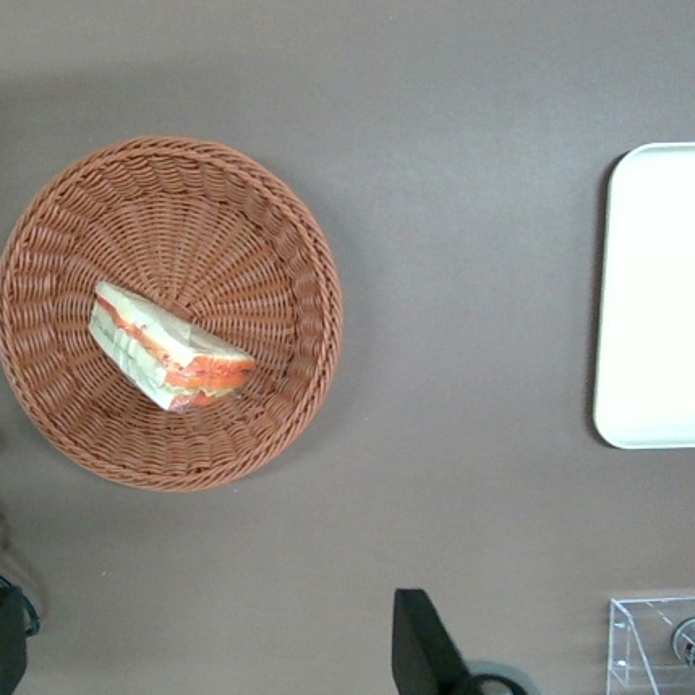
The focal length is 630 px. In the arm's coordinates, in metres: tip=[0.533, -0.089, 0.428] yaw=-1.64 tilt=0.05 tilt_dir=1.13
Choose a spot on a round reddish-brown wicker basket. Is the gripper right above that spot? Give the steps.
Round reddish-brown wicker basket: at (182, 222)
Where the gripper would land: (266, 388)
Offset right in the picture: about -0.071 m
Offset up in the picture: about 0.147 m
Picture right, in the arm's axes = (cos(yaw), sin(yaw)) = (cos(-1.64), sin(-1.64)) = (-0.069, -0.998)
Picture up, in the arm's axes = (-sin(yaw), cos(yaw)) = (0.998, -0.069)
Move = offset right * picture right + offset up * picture up = -0.071 * (-0.069, -0.998) + 0.147 * (0.998, -0.069) = (0.152, 0.061) m
Goal = tip + move = (0.533, -0.089) + (0.152, 0.061) = (0.685, -0.028) m
Length of the move = sqrt(0.152^2 + 0.061^2) = 0.164 m
Lined up (within 0.02 m)? 0.164 >= 0.02, so no
